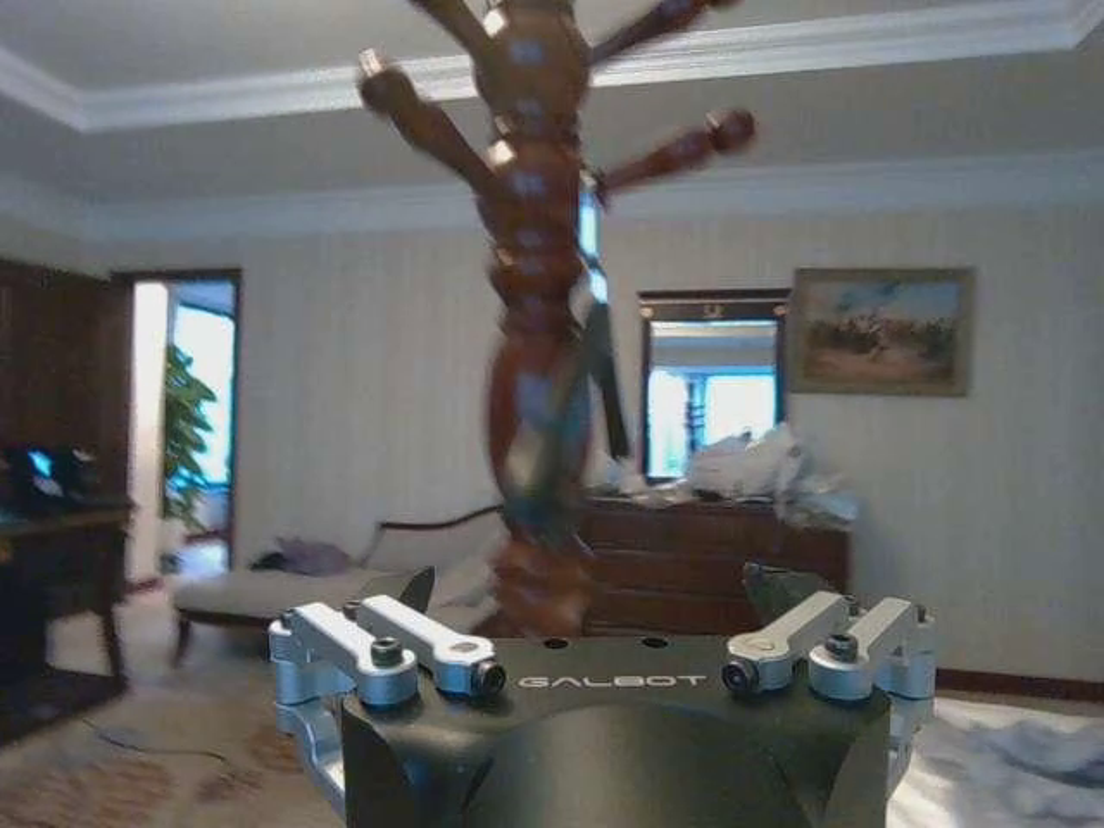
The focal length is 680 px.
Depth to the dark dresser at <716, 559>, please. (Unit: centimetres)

The dark dresser at <716, 559> sits about 295.0 centimetres away.

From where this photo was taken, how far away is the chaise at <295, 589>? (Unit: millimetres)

It's 3215 millimetres away.

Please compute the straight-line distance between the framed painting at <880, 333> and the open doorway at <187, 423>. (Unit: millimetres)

roughly 4761 millimetres

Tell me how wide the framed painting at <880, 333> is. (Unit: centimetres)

Somewhere near 83.2 centimetres.

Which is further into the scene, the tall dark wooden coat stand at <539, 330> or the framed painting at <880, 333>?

The framed painting.

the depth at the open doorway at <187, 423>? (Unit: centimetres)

Approximately 512.8 centimetres.

